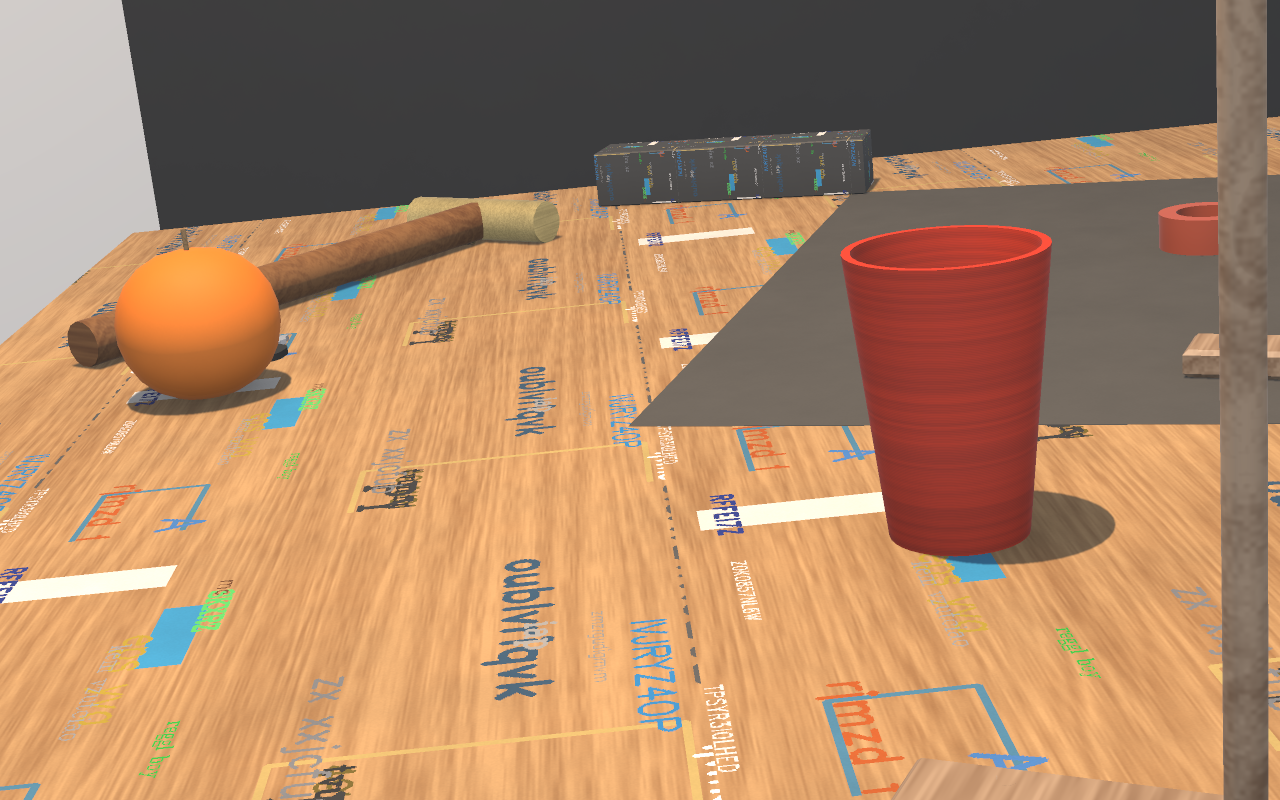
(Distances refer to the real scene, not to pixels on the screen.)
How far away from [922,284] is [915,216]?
600 millimetres

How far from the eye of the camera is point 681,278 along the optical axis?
1061mm

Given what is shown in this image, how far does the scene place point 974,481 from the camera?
0.60m

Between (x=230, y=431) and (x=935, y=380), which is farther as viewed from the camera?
(x=230, y=431)

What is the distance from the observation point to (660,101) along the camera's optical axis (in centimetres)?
152.3

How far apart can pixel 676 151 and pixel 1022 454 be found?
70.9 centimetres

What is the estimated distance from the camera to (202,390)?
0.88 m

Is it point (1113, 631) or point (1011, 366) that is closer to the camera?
point (1113, 631)

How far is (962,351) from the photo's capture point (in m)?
0.59

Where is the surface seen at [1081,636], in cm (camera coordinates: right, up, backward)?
(12.9, -6.9, -54.4)

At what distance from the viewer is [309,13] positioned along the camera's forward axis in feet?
4.89

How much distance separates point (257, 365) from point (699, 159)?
476 mm

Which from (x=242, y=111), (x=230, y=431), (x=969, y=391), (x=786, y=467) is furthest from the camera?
(x=242, y=111)

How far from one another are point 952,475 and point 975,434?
0.02 meters

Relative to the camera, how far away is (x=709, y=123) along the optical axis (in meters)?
1.53

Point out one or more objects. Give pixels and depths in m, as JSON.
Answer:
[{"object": "box", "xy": [735, 168], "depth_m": 1.277}]

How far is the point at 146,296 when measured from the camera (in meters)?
0.87

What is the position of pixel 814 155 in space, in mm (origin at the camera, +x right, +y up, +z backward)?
(118, 165, -1260)
